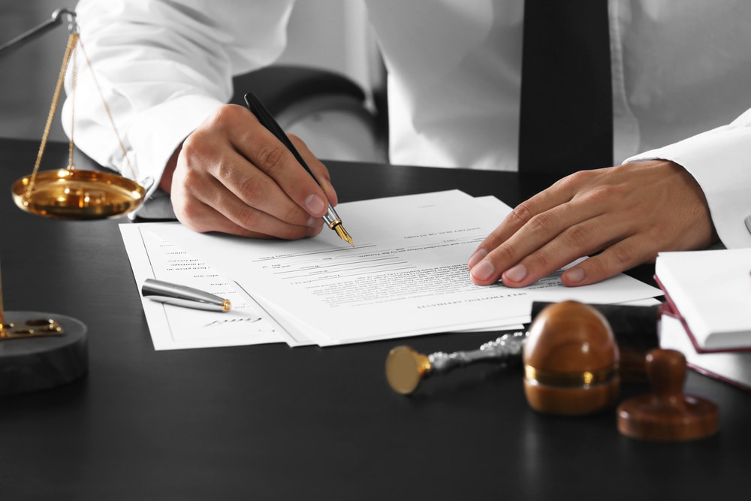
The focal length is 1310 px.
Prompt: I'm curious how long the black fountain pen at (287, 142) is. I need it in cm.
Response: 14.3 centimeters

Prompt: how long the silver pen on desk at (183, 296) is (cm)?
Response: 5.7 centimeters

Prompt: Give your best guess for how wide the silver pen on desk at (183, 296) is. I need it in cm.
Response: 1.3 centimeters

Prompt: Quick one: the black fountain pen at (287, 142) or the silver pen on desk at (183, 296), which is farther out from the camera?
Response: the black fountain pen

